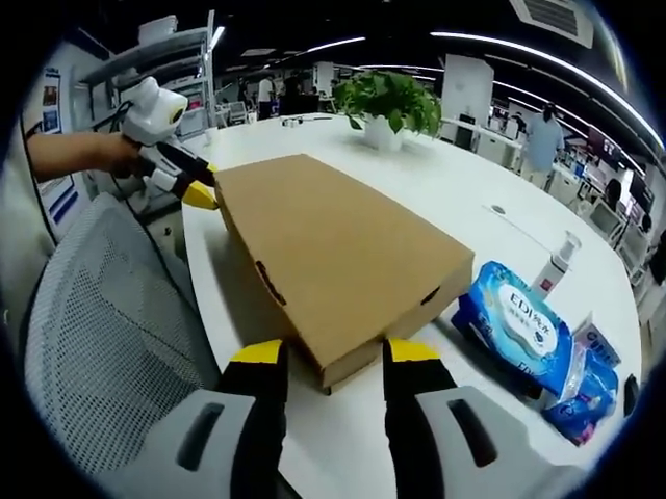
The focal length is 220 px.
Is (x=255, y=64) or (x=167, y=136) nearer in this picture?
(x=167, y=136)

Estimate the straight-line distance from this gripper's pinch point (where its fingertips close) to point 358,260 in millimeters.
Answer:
48

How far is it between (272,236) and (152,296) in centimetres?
17.1

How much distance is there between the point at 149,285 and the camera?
0.18 metres

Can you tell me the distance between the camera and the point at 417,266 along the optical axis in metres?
0.14

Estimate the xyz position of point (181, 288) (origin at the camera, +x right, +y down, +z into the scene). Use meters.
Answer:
(-0.198, 0.056, 0.230)

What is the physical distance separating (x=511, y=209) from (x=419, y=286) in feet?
1.71

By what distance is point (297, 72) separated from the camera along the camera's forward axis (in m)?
5.02

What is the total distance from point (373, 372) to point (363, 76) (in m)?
0.78

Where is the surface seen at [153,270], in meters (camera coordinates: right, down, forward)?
(-0.222, 0.031, 0.200)

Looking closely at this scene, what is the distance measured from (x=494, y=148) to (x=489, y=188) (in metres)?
2.64

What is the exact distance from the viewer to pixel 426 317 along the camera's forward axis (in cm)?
13.8

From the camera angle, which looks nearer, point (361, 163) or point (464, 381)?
point (464, 381)

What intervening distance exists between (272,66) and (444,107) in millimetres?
5031

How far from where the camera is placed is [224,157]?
2.173 ft

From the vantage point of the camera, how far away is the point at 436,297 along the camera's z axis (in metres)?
0.13

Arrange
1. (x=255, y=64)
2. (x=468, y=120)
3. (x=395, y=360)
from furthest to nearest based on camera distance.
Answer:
(x=255, y=64)
(x=468, y=120)
(x=395, y=360)

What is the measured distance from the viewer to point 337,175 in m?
0.25

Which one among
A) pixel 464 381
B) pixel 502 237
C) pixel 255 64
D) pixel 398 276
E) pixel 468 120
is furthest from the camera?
pixel 255 64

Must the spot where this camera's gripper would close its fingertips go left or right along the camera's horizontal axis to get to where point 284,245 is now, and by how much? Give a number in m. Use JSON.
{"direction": "left", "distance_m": 0.046}

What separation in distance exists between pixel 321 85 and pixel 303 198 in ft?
22.47

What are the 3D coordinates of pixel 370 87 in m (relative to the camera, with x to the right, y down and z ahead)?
(0.115, -0.496, 0.553)

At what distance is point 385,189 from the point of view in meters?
0.45

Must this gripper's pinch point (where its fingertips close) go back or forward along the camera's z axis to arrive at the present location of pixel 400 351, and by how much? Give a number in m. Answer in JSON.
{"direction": "back", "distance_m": 0.037}

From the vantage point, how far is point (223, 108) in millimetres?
4213

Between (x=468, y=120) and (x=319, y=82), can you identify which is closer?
(x=468, y=120)

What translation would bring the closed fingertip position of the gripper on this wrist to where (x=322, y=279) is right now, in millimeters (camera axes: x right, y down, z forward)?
(-19, -35, 2)
